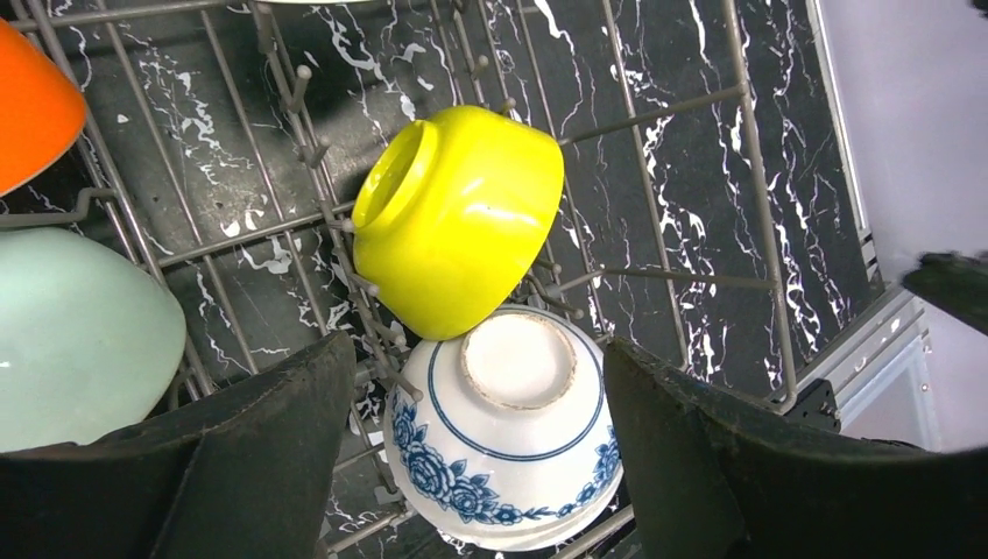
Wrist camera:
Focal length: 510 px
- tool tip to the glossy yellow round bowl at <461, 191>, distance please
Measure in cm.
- roughly 6.9 centimeters
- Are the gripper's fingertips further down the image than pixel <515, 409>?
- no
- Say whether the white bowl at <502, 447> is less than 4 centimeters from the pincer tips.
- no
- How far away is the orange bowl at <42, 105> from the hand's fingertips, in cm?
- roughly 16.3 centimeters
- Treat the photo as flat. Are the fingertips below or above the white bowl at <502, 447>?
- above
